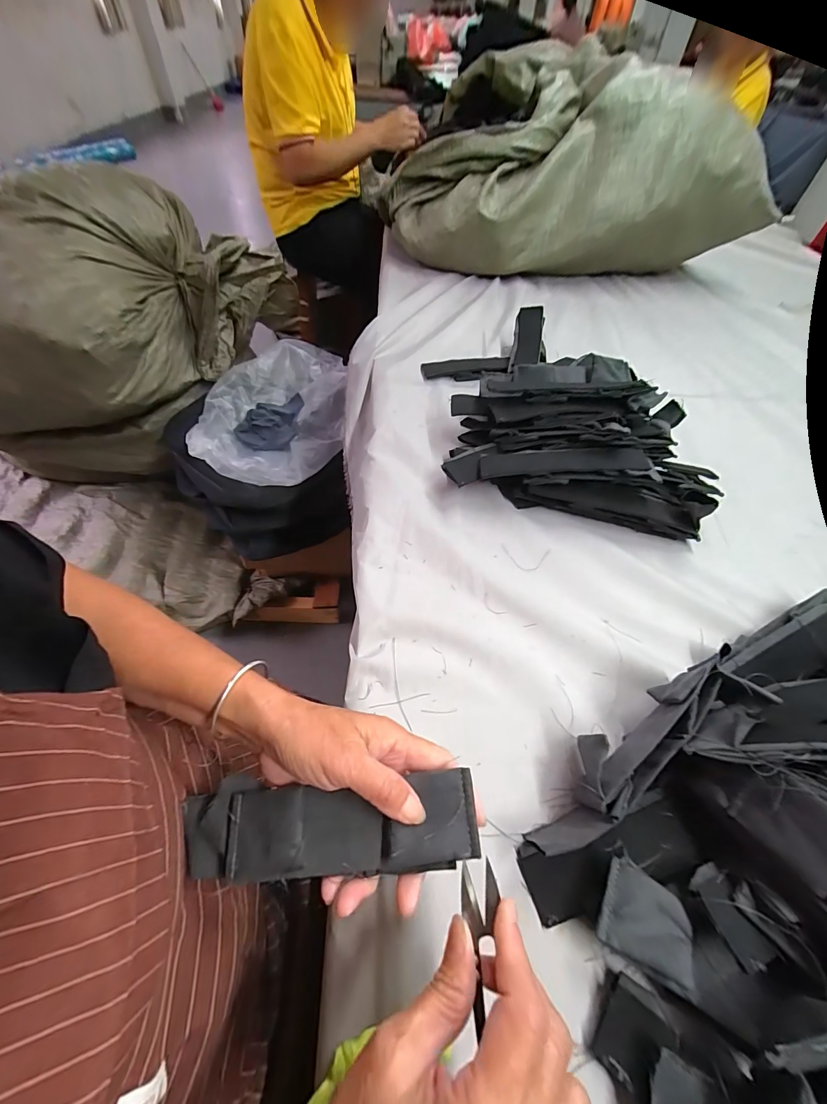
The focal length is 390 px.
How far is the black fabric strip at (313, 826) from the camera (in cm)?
24.0
